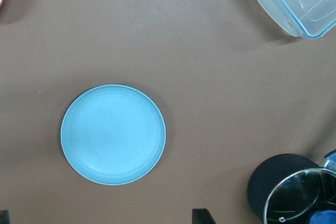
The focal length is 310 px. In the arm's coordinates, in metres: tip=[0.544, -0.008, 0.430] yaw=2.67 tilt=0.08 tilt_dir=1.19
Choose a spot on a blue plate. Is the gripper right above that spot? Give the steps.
Blue plate: pixel (113, 134)
Where the gripper would land: (113, 89)
Offset right in the picture ≈ 0.000 m
Offset up in the picture ≈ -0.090 m
Picture right, in the arm's axes = (cos(yaw), sin(yaw)) = (cos(2.67), sin(2.67)) = (-0.891, 0.454)
Picture up, in the arm's axes = (-sin(yaw), cos(yaw)) = (-0.454, -0.891)
Move = offset right × picture right + offset up × picture up = 0.000 × (-0.891, 0.454) + (-0.090) × (-0.454, -0.891) = (0.041, 0.080) m
Target = tip + move = (0.544, -0.008) + (0.041, 0.080) = (0.585, 0.072) m
Length of the move = √(0.041² + 0.080²) = 0.090 m
Lined up (within 0.02 m)? 0.090 ≥ 0.02, so no
